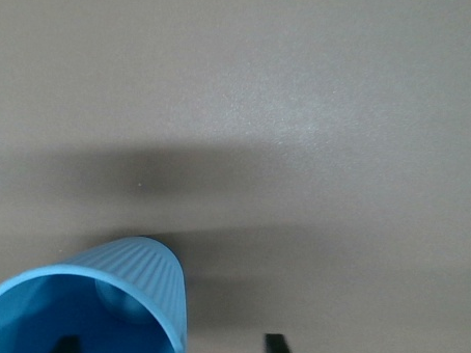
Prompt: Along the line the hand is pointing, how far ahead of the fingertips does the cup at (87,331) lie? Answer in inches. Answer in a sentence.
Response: The approach depth from the fingertips to the cup at (87,331) is about 2.3 in.

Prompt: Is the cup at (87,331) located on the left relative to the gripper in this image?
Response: yes

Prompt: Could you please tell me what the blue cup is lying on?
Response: A plain greyish surface

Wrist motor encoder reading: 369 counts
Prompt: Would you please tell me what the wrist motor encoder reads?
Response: The wrist motor encoder reads 369 counts.

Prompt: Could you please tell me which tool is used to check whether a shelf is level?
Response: A spirit level

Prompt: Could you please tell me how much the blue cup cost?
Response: I'm sorry, but I can't tell the cup's price from a photo.

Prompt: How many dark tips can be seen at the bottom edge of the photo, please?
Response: There are two dark tips at the bottom edge.

